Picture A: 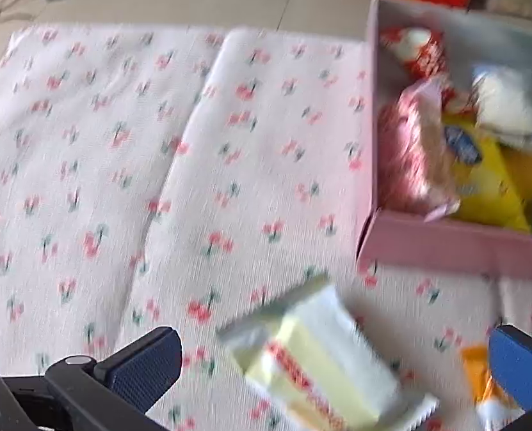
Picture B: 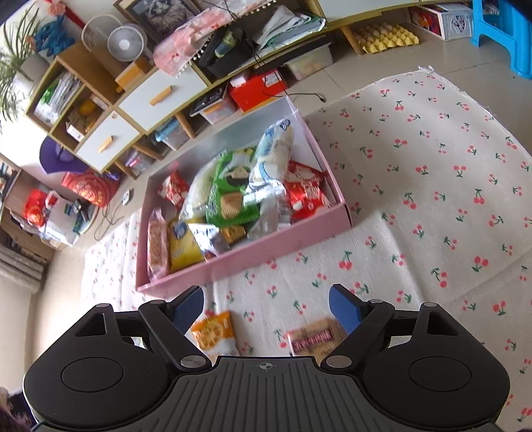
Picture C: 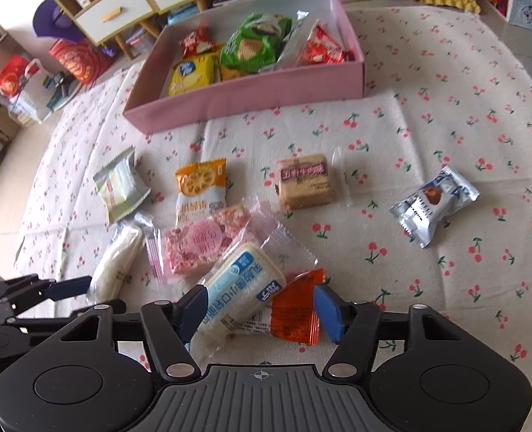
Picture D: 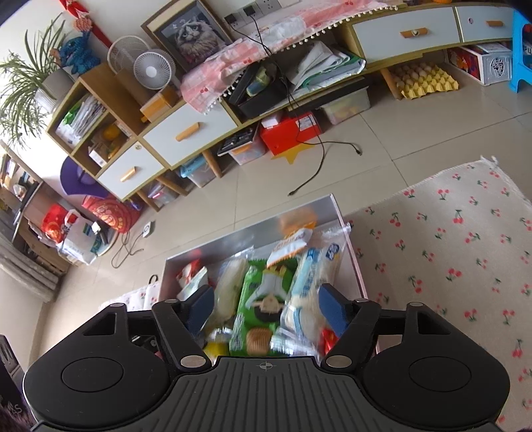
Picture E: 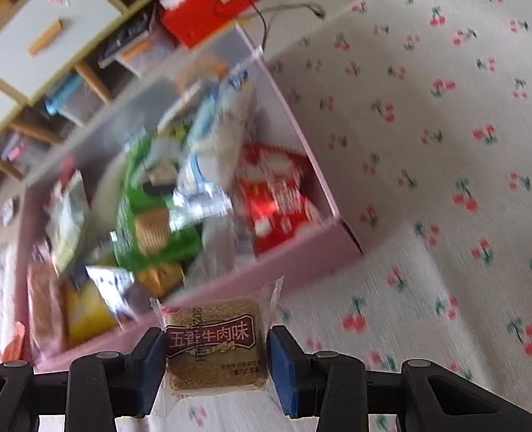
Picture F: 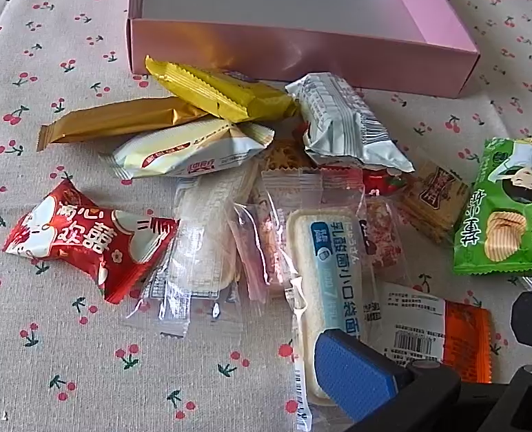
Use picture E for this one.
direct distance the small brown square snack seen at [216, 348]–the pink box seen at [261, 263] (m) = 0.076
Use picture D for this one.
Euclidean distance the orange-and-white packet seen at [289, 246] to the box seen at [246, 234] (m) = 0.078
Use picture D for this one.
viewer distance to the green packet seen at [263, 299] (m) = 0.225
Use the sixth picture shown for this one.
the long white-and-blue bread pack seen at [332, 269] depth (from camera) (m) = 0.215
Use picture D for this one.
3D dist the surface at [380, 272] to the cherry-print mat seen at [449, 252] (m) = 0.077
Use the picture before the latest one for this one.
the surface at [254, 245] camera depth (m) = 0.217
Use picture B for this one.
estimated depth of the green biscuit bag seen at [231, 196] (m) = 0.249
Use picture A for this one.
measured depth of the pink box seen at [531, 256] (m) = 0.213
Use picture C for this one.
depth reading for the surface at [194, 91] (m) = 0.234
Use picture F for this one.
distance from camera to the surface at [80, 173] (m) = 0.271
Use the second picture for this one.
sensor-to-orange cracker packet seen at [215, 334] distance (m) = 0.226
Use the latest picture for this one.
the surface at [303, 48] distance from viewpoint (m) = 0.319
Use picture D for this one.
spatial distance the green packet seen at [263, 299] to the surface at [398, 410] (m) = 0.193
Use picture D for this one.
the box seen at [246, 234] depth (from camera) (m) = 0.306
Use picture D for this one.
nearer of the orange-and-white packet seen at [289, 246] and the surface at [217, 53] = orange-and-white packet seen at [289, 246]
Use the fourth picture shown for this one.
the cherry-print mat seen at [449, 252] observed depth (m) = 0.200
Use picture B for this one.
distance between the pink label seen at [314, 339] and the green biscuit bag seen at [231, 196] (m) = 0.157
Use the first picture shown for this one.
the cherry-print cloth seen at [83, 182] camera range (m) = 0.274
